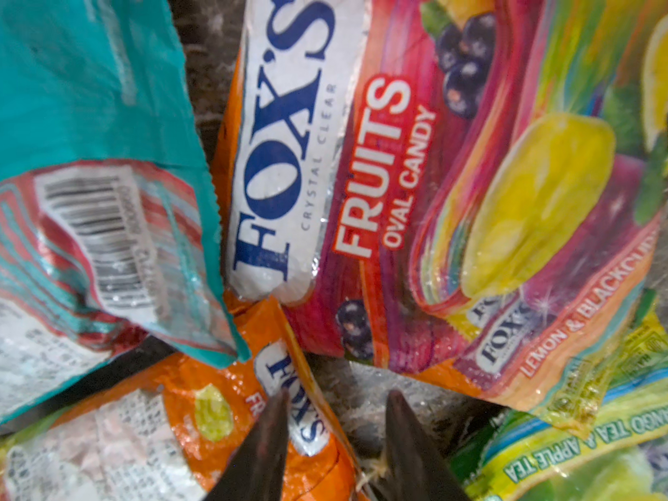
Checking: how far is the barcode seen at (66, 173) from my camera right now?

I'd say 2.5 in.

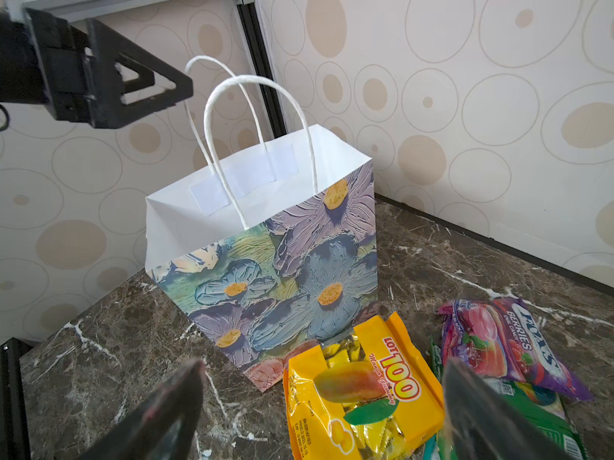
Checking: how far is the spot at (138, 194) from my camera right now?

I'd say 24.0 in.

